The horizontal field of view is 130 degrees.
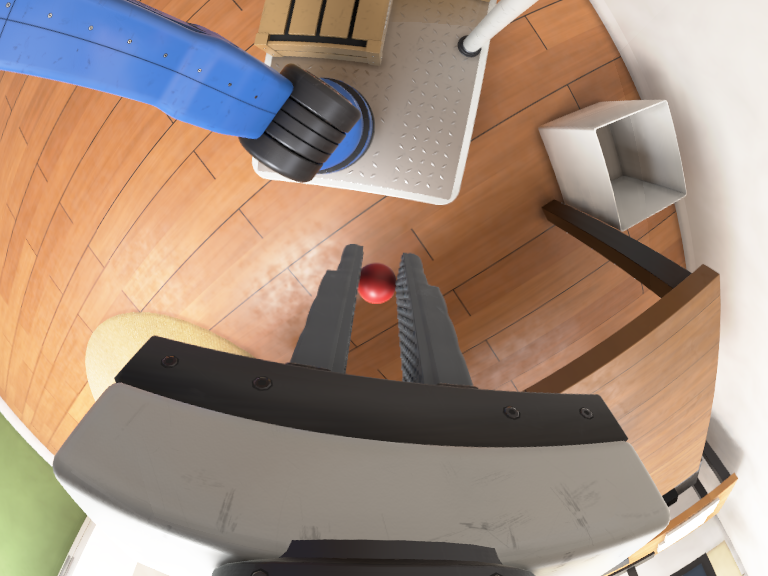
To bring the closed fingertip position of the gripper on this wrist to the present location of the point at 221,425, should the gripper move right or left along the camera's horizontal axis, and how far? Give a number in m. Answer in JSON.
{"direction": "left", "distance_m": 0.028}

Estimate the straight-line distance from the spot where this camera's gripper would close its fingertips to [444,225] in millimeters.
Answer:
967

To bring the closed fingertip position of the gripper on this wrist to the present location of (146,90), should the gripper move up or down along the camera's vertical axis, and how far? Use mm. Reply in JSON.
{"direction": "up", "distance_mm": 173}

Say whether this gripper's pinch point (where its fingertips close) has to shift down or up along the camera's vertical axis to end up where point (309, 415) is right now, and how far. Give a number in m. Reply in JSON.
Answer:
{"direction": "down", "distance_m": 0.039}

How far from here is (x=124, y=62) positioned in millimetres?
186

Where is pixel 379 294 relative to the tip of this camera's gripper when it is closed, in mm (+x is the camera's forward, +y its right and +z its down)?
(-3, 0, 17)

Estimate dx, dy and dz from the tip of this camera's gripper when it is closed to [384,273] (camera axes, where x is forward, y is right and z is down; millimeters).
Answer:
(-3, 3, 4)

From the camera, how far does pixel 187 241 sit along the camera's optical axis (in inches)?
45.22

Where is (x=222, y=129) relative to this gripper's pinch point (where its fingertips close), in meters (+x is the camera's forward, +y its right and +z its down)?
(0.118, -0.180, -0.167)

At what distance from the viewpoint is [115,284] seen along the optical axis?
48.29 inches

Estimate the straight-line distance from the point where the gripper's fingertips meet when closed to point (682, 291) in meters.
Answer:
0.594

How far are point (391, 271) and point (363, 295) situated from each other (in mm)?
23

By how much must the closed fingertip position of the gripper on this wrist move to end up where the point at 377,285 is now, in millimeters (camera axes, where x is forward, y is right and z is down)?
(-6, -1, 11)

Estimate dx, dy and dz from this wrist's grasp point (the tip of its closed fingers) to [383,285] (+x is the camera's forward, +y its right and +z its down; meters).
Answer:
(-0.005, 0.002, 0.011)

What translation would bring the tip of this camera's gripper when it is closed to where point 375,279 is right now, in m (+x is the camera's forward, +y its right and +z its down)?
(-0.006, -0.003, 0.008)

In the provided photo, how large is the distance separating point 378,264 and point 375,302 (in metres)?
0.024

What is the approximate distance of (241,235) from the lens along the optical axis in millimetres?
1143

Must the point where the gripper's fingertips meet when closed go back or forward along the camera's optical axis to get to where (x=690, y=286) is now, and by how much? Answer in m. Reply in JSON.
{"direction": "forward", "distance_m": 0.231}

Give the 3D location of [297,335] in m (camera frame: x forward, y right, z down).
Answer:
(1.323, -0.347, 0.191)

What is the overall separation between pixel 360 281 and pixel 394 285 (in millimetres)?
21
